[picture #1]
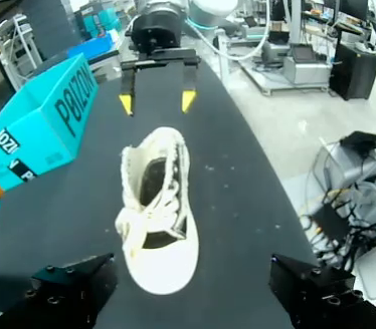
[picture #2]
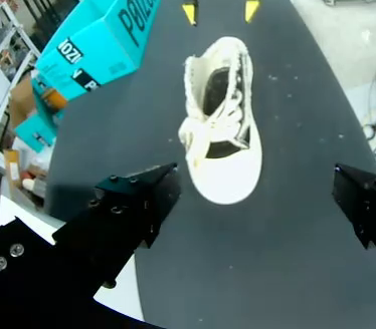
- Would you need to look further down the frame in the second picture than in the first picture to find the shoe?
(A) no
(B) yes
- (A)
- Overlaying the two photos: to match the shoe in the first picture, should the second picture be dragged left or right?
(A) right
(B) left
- (B)
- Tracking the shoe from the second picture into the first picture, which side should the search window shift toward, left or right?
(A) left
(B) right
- (A)
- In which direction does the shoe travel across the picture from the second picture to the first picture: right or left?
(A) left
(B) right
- (A)
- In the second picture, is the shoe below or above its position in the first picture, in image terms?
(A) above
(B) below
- (A)
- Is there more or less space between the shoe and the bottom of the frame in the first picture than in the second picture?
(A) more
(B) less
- (B)
